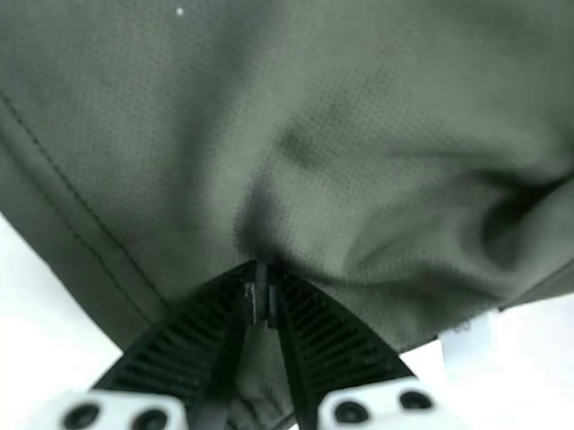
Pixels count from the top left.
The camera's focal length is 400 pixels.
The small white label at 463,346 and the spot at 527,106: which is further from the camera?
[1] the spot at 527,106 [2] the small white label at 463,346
2
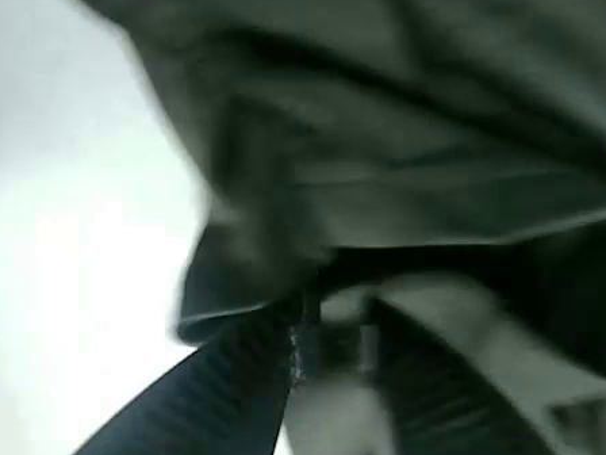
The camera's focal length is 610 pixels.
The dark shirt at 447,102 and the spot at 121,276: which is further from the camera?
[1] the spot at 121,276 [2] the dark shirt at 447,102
1
